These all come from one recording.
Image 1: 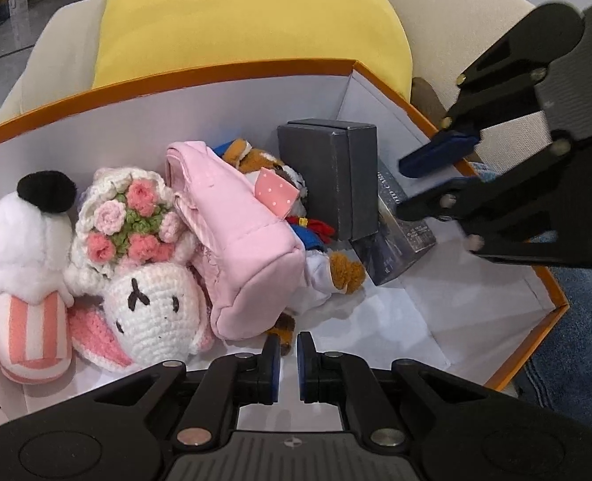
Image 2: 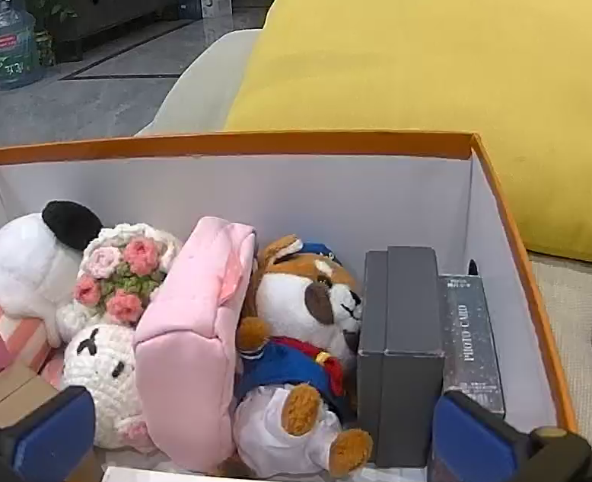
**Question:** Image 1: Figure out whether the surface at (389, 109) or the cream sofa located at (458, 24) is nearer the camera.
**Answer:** the surface at (389, 109)

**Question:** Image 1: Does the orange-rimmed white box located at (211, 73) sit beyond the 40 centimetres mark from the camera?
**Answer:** no

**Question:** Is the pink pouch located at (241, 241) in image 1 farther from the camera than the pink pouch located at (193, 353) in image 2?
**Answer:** no

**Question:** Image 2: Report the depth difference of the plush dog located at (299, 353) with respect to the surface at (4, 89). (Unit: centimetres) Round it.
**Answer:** around -242 centimetres

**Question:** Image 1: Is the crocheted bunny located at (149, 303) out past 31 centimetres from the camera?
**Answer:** no

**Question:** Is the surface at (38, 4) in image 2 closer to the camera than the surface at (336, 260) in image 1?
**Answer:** no

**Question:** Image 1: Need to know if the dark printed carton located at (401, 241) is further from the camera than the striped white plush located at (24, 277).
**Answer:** yes

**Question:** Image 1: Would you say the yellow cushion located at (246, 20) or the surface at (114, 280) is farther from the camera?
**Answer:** the yellow cushion located at (246, 20)

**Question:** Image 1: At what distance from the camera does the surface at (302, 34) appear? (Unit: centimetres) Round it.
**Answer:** around 31 centimetres

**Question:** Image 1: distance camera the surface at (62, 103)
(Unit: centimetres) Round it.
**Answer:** around 14 centimetres

